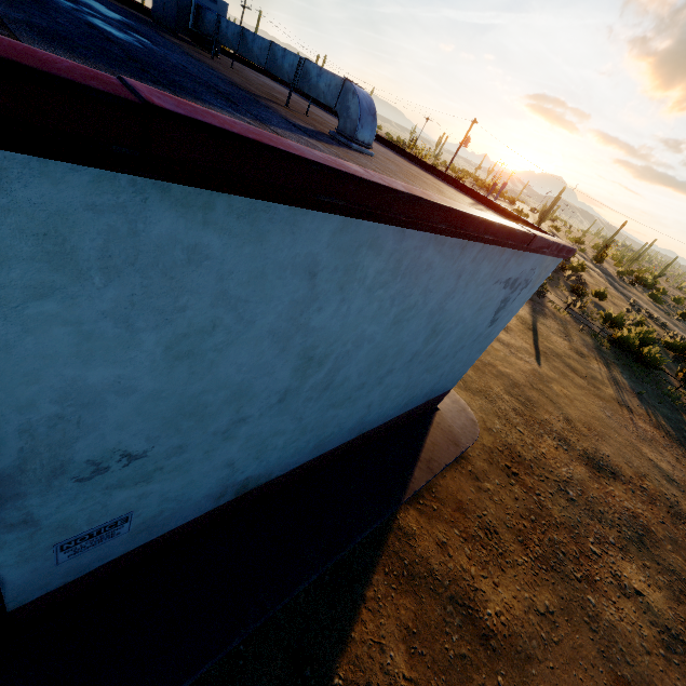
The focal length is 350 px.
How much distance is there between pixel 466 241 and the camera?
12.5ft

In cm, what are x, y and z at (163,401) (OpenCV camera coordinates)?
(-128, 42, 247)

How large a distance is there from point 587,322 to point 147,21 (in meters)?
31.2

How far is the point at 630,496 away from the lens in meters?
10.4

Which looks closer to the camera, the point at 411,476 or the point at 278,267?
the point at 278,267

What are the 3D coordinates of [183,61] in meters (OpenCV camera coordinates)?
(-2.02, -3.56, 4.35)

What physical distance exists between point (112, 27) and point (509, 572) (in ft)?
33.4

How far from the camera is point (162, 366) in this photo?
2241 millimetres

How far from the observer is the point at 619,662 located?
6.09 metres

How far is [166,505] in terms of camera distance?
356 cm

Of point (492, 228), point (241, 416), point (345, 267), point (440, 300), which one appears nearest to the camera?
point (345, 267)

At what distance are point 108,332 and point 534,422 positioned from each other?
12553mm

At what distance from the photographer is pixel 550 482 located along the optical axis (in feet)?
30.4

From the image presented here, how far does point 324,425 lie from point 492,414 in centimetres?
768

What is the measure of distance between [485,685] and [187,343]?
636 cm

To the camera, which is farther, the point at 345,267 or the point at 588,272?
the point at 588,272

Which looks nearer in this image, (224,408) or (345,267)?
(345,267)

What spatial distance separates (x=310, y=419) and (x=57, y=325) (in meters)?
3.15

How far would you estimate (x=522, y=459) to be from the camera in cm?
958

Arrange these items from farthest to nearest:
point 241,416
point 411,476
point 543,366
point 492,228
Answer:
point 543,366 → point 411,476 → point 492,228 → point 241,416

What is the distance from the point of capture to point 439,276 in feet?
13.0

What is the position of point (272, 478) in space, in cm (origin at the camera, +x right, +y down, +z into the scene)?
(-103, 197, 507)

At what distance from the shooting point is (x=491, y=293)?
568cm
